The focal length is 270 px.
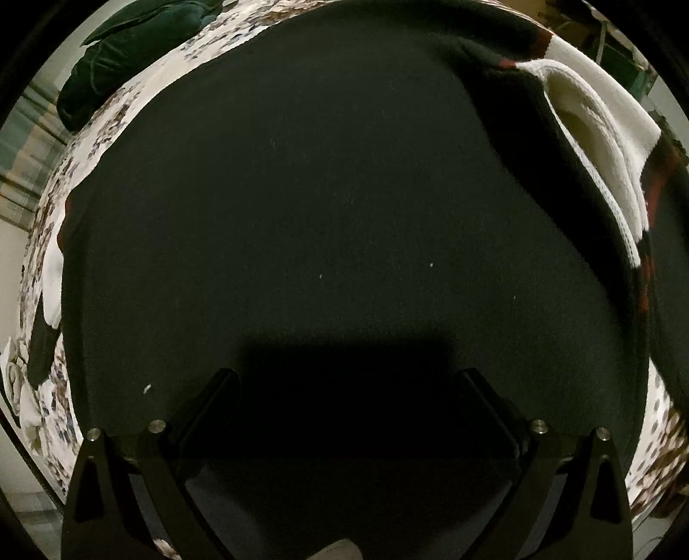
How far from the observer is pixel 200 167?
15.9 cm

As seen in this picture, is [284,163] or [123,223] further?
[123,223]

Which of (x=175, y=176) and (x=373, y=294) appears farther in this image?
(x=175, y=176)

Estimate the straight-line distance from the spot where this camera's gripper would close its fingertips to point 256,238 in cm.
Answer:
8.0

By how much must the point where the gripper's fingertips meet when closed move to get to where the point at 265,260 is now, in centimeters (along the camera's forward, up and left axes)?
(0.2, 5.1, 4.1)

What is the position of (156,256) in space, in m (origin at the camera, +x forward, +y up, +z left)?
(0.154, 0.026, 0.138)

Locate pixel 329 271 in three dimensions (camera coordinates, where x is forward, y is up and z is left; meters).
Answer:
(0.124, 0.010, 0.008)

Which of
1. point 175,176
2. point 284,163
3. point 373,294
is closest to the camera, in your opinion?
point 373,294

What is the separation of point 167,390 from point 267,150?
168mm

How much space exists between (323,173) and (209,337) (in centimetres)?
11.1

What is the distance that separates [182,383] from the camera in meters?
0.132

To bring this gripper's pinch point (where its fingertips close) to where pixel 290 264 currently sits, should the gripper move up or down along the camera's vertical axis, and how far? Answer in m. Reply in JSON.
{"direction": "up", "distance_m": 0.048}

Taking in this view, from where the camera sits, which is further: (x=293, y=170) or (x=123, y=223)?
(x=123, y=223)

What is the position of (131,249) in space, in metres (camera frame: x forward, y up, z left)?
(0.165, 0.036, 0.180)

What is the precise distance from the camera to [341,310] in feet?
0.394

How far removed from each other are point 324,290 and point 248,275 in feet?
0.144

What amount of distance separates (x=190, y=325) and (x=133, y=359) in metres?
0.076

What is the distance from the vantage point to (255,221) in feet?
0.452

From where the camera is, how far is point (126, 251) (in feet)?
0.547

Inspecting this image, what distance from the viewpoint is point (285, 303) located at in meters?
0.126

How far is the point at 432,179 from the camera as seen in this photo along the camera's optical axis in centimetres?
12.2

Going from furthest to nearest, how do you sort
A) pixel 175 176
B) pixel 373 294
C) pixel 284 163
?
pixel 175 176 → pixel 284 163 → pixel 373 294

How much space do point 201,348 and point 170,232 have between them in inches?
3.48

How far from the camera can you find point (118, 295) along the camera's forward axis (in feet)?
0.530

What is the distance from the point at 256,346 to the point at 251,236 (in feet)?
0.196

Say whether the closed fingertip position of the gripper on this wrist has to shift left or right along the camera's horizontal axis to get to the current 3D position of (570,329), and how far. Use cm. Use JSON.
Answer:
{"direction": "right", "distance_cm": 11.2}

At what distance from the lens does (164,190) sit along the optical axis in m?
0.165
